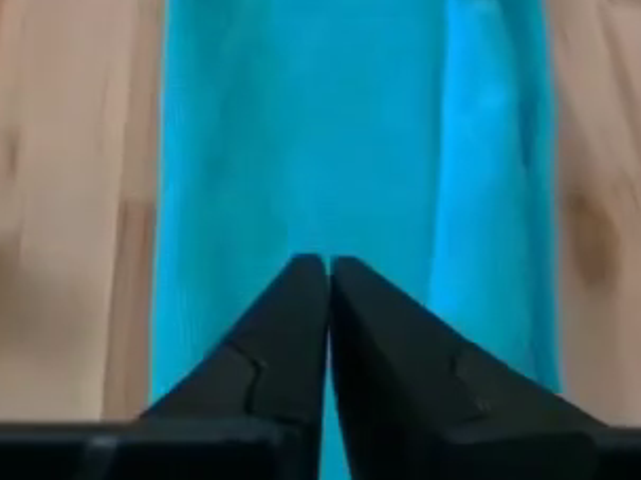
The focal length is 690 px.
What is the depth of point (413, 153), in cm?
22.5
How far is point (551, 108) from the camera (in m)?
0.240
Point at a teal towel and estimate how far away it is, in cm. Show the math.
Location: (358, 77)
Edges: (163, 128), (553, 121)
Size in pixels = sqrt((553 - 163)^2 + (128 - 121)^2) = 390 px
True size ≈ 13.3 cm
Depth = focal length * true size / size in pixels = 690 * 13.3 / 390 = 23.5 cm
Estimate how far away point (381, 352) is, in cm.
7.2
